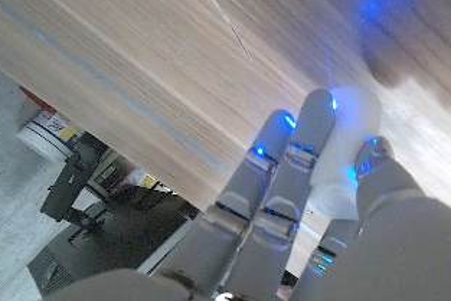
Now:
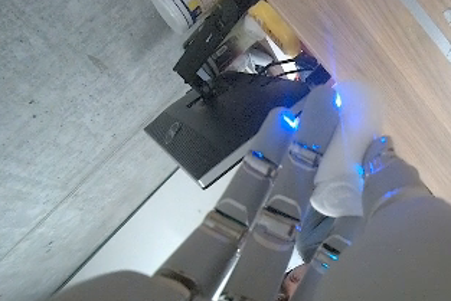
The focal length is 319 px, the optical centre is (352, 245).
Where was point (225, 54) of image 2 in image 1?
[113, 174]
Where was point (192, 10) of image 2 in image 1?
[66, 141]
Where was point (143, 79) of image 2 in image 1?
[27, 209]
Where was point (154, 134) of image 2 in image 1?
[34, 275]
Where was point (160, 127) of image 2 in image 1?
[39, 267]
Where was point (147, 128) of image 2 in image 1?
[30, 266]
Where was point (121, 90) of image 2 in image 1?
out of view
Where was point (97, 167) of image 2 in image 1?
out of view
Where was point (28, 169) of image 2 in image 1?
out of view
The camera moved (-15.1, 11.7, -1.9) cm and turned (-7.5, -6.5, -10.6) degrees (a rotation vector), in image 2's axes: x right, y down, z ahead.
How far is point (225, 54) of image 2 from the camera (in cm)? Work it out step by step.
In image 1: (113, 174)
Lens distortion: small, but non-square pixels can throw off triangulation
Depth: about 103.1 cm
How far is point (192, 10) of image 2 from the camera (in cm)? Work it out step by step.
In image 1: (66, 141)
Lens distortion: small, but non-square pixels can throw off triangulation
Depth: about 94.8 cm
